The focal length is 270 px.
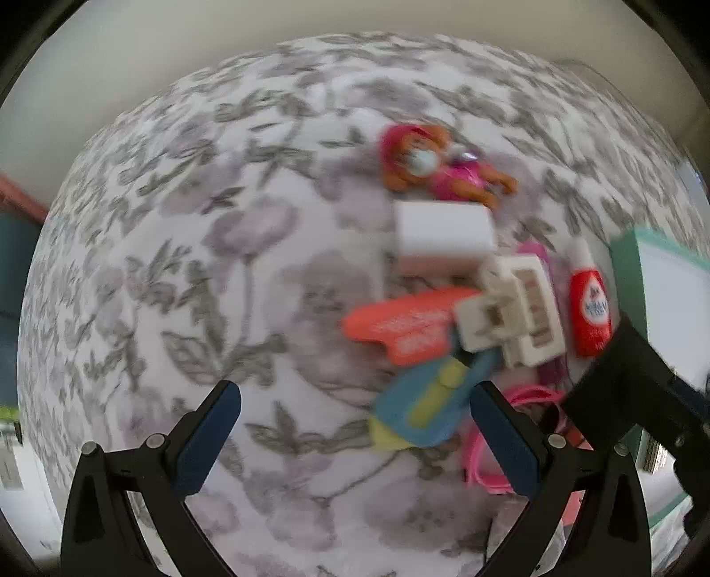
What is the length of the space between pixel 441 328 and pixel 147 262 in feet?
0.658

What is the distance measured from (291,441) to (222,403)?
0.052m

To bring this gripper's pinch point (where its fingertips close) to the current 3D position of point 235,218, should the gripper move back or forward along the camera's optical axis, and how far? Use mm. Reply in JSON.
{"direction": "forward", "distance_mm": 23}

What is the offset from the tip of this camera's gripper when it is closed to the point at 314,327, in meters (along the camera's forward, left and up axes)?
(0.003, 0.019, 0.024)

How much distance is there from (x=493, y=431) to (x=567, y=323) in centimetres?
8.3

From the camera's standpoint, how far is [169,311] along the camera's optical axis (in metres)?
0.147

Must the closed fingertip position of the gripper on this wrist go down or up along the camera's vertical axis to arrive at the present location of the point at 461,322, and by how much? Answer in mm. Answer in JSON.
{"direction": "up", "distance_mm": 28}

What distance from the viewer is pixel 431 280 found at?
13.1 centimetres

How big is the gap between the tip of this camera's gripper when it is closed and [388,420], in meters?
0.032

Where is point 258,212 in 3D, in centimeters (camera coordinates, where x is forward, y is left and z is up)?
(15.2, 5.8, 5.6)

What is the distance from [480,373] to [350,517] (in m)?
0.098

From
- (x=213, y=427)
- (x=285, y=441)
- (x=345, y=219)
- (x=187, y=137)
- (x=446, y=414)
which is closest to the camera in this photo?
(x=213, y=427)

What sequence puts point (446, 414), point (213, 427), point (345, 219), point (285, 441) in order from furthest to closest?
point (345, 219) > point (285, 441) > point (446, 414) > point (213, 427)

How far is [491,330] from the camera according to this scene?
0.331 ft

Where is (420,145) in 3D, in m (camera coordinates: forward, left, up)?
(0.124, -0.035, 0.085)

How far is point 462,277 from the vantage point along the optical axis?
0.421 feet

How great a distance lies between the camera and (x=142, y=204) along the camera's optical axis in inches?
6.45

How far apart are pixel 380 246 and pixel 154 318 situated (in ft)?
0.500

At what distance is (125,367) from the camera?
0.469 feet

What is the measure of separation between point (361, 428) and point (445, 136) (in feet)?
0.536

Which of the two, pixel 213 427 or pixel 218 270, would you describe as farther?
pixel 218 270

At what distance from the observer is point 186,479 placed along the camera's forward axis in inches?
2.15

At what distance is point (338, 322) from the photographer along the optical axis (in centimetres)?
13.2

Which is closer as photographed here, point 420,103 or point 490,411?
point 490,411

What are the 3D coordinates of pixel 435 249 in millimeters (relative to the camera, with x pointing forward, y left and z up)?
(112, -35, 24)

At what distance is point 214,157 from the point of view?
0.545 feet

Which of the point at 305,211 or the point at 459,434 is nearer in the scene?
the point at 459,434
